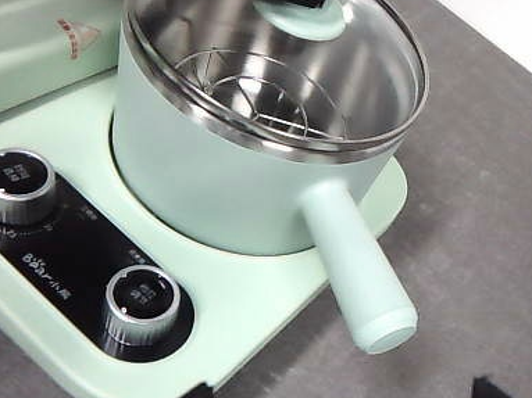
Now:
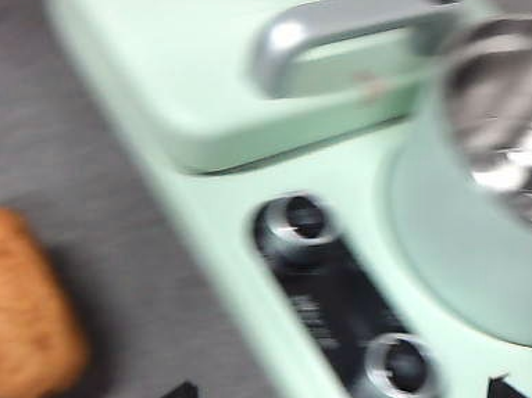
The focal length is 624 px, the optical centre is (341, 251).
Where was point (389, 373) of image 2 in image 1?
[132, 305]
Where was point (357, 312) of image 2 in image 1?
[92, 258]
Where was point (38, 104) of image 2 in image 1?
out of view
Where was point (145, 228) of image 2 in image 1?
out of view
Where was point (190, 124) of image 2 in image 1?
out of view
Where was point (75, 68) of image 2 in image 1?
out of view
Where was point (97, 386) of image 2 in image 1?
out of view
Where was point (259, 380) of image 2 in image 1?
[15, 351]
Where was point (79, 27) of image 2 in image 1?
out of view
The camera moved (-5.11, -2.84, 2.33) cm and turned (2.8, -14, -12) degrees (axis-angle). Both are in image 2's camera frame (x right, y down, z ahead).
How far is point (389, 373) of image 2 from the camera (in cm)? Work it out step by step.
Match in image 1: (132, 305)
Lens distortion: small
With the camera's turn undone = (132, 305) rotated by (-2.8, 14, 12) degrees = (281, 305)
Shift in x = 281 - 389 = -108 px
Pixels from centre = 281 - 341 = -60 px
Depth = (focal length · move right - pixels from centre · move ahead) / shift = (624 · (-5.11) - (-60) · 2.33) / (-108) = (-3188.64 - (-139.8)) / (-108) = -3048.84 / (-108) = 28.2 cm
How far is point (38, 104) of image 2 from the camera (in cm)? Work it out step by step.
Match in image 1: out of view, so can't triangulate
Estimated depth ≈ 38.7 cm
